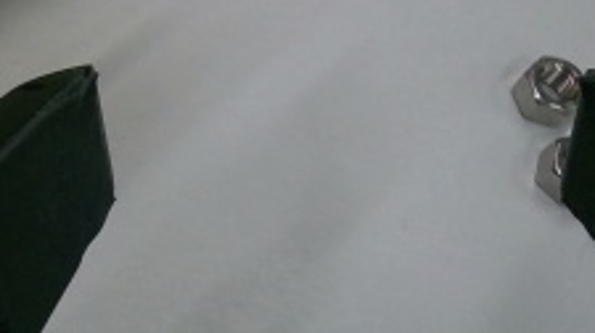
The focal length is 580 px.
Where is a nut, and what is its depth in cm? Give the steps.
Pixel: (548, 88)
Edge pixels: (538, 123), (554, 58)
Size in the image = sqrt((554 - 538)**2 + (123 - 58)**2) = 67 px
Actual size ~ 2.3 cm
Depth = focal length * actual size / size in the image = 580 * 2.3 / 67 = 19.9 cm
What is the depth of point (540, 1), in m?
0.224
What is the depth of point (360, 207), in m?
0.181
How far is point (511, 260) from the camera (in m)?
0.180
